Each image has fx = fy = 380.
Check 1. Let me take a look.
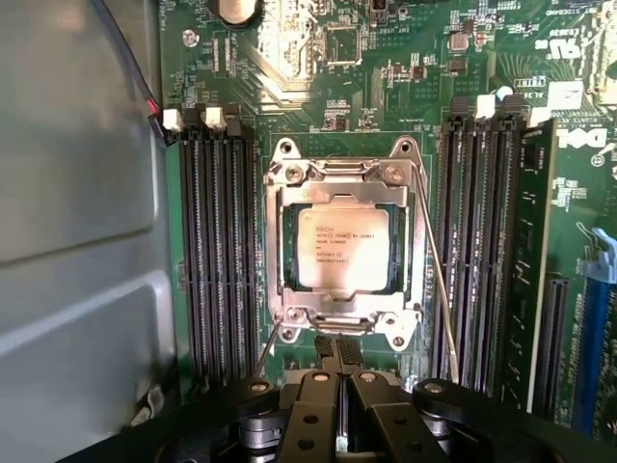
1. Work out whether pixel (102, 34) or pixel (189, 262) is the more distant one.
pixel (189, 262)
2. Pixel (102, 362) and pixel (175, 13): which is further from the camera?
pixel (175, 13)
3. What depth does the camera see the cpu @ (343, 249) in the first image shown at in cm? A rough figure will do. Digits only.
18
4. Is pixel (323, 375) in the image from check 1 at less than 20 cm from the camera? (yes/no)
yes
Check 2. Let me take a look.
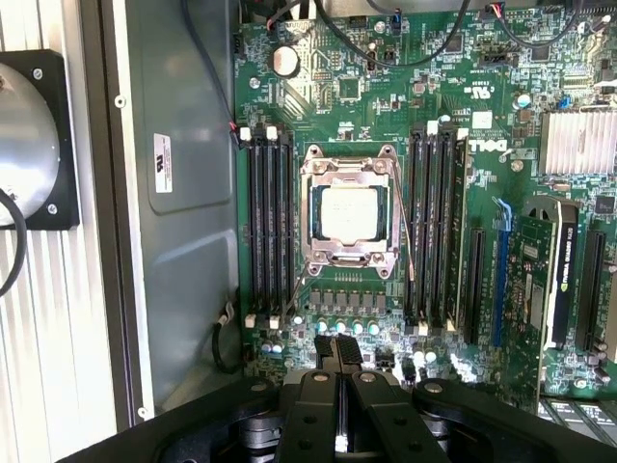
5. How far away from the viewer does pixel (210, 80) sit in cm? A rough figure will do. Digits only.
26
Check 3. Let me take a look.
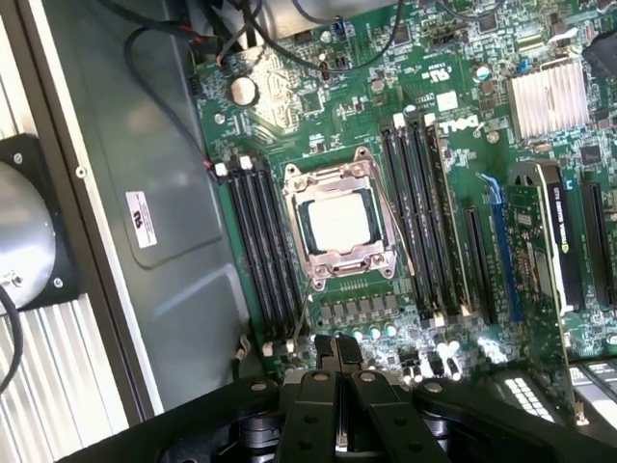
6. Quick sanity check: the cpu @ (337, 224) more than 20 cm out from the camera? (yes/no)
yes
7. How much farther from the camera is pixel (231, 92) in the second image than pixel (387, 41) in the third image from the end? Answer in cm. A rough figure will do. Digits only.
12
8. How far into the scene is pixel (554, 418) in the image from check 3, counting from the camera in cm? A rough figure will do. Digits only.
23
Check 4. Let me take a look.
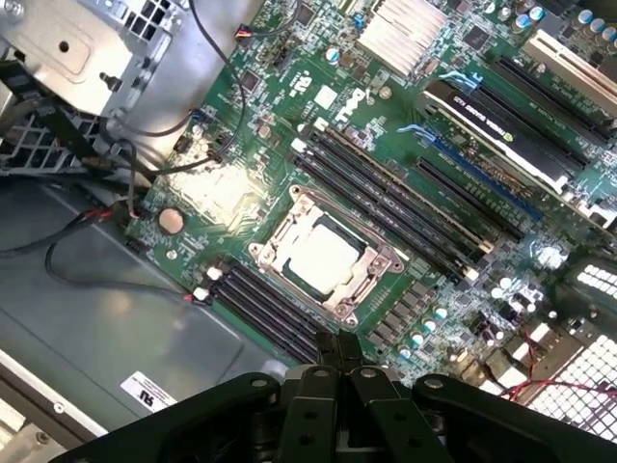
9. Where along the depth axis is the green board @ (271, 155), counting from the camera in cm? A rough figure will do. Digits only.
28
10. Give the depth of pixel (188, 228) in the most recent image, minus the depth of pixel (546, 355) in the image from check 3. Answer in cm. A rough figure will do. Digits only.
6
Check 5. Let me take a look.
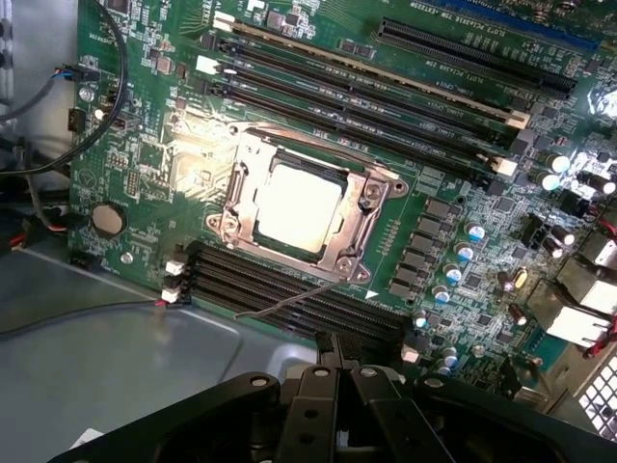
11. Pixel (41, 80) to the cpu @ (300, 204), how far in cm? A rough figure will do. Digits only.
18
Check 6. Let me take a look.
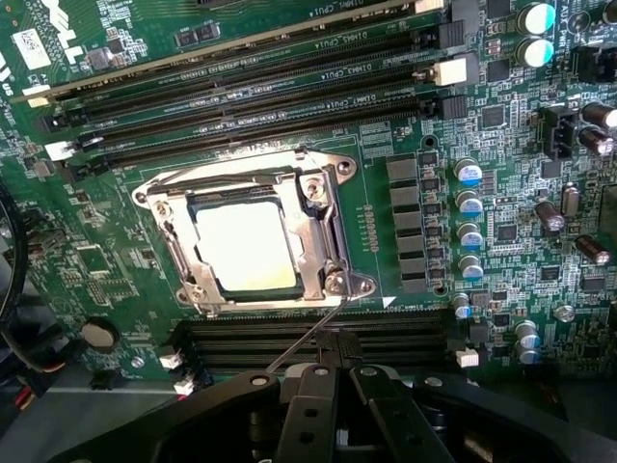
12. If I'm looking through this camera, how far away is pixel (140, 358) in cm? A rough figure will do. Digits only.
23
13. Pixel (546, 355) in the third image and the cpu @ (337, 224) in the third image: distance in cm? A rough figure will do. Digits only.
16
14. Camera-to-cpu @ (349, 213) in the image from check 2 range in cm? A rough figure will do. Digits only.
29
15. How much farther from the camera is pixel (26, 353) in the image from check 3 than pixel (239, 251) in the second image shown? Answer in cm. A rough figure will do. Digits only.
7
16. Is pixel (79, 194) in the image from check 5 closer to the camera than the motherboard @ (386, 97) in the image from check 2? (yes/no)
yes
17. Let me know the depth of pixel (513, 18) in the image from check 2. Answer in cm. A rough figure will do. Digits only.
26
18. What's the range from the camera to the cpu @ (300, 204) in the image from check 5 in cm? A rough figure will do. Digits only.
21
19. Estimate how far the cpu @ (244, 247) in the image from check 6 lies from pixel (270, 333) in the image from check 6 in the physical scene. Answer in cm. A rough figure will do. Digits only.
5
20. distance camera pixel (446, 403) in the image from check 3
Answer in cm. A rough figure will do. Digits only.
9
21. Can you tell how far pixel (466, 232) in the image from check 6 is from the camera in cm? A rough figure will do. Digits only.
15
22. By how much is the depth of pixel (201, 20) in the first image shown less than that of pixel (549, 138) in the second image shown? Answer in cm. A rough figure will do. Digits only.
8
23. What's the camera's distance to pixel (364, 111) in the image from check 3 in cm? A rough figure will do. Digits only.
28
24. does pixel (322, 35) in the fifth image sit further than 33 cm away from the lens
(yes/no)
no
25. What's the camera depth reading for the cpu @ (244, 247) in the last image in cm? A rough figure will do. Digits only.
17
